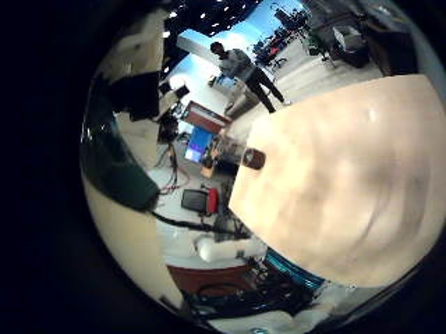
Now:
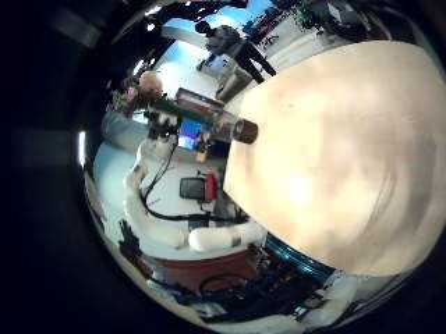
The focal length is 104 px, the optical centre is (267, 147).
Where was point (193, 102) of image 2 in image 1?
[202, 116]
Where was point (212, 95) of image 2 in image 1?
[221, 111]
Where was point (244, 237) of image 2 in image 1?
[247, 251]
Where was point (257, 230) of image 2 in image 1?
[258, 245]
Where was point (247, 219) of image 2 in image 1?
[249, 235]
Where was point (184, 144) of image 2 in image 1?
[191, 157]
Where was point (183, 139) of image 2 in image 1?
[190, 152]
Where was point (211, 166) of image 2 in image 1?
[215, 181]
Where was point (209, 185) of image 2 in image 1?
[211, 199]
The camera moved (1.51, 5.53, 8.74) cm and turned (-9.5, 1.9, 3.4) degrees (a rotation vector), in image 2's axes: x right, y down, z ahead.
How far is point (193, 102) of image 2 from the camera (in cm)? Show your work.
In image 1: (202, 116)
Lens distortion: too large to triangulate
Estimated depth ≈ 315.2 cm
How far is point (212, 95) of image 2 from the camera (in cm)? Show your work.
In image 1: (221, 111)
Lens distortion: too large to triangulate
Estimated depth ≈ 359.6 cm
